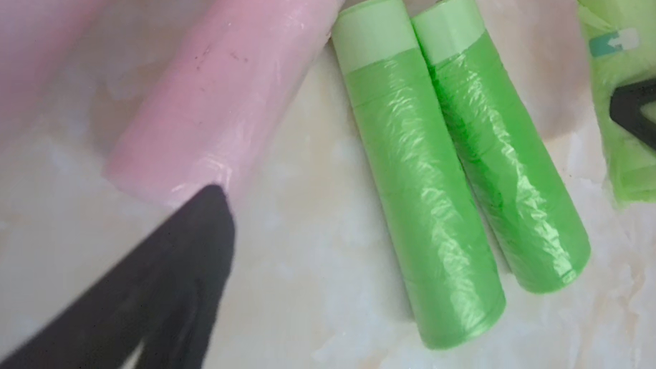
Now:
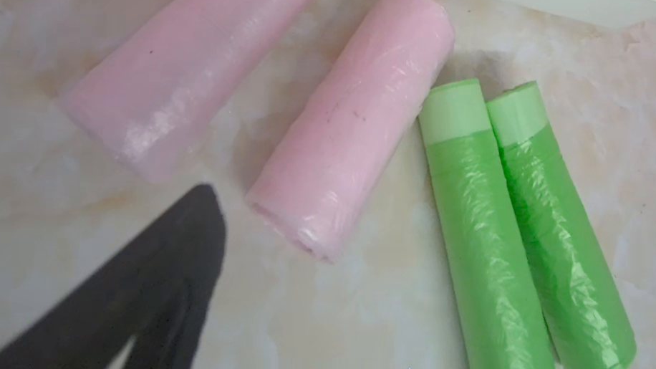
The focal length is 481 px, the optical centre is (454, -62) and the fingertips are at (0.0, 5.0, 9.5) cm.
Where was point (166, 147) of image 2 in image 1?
out of view
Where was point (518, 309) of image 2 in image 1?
[457, 238]
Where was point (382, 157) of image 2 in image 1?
[278, 101]
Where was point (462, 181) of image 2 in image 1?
[384, 110]
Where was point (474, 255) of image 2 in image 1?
[404, 188]
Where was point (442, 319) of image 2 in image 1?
[378, 255]
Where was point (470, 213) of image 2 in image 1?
[395, 144]
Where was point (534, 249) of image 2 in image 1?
[476, 168]
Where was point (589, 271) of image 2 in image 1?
[537, 183]
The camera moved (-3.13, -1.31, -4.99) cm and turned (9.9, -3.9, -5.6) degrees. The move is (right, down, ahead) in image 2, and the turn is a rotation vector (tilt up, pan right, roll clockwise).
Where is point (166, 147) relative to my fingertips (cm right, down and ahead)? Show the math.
Same point in image 1: out of view, so can't triangulate
Estimated depth ≈ 19.8 cm
Right of the camera ≈ -11.9 cm
Down from the camera ≈ 8.0 cm
From the fingertips = (right, down, depth) − fingertips = (-11.9, 8.0, 19.8) − (0.0, 5.0, 9.5) = (-11.9, 3.0, 10.3) cm
Is that point where the fingertips would close? no
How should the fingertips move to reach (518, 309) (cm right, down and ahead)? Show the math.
Same point in image 1: (457, 238)
Lens distortion: small
With the camera's turn undone = (457, 238) rotated by (-9.9, 3.9, 5.6) degrees = (455, 369)
Parallax in x = 455 − 518 = -63 px
Pixels from centre = 455 − 454 = 1 px
Depth = (focal length × move right − pixels from centre × move ahead) ÷ parallax = (481 × (-3.13) − 1 × (-4.99)) ÷ (-63) = (-1505.53 − (-4.99)) ÷ (-63) = -1500.54 ÷ (-63) = 23.8 cm
Right of the camera ≈ 3.2 cm
Down from the camera ≈ 17.3 cm
From the fingertips = (right, down, depth) − fingertips = (3.2, 17.3, 23.8) − (0.0, 5.0, 9.5) = (3.2, 12.3, 14.3) cm
Is that point where the fingertips would close? no
